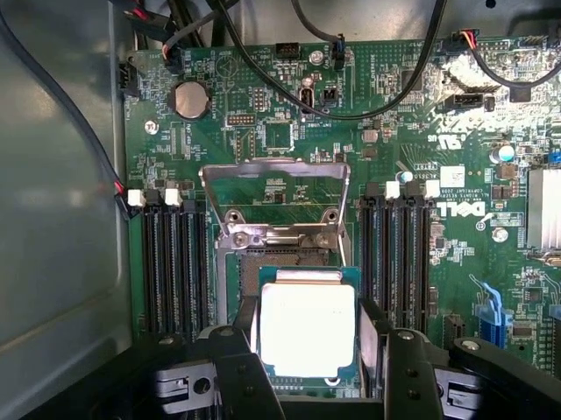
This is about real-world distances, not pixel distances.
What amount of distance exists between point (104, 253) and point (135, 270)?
0.081ft

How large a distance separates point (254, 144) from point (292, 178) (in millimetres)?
29

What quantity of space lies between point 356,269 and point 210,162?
0.103 metres

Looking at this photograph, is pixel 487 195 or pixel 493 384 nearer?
pixel 493 384

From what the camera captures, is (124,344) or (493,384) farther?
(124,344)

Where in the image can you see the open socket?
(280,260)

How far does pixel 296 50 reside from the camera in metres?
0.189

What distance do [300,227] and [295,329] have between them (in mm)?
66

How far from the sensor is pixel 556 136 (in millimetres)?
187

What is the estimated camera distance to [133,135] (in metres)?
0.202

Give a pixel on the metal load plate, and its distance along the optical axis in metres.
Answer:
(279, 168), 0.139 metres

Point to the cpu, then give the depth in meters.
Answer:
(307,328), 0.141 meters

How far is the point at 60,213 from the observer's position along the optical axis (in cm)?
15.0

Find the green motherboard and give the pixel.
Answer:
(264, 131)

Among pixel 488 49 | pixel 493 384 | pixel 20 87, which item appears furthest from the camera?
pixel 488 49

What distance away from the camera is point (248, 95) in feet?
0.644

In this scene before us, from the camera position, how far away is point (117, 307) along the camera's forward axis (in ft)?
0.648

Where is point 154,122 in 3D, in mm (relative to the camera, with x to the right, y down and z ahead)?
(-73, -54, 200)

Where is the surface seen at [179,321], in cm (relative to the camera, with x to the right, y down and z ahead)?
(-5.9, 6.4, 20.3)

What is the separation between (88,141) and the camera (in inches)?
6.77

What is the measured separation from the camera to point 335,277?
0.152 metres
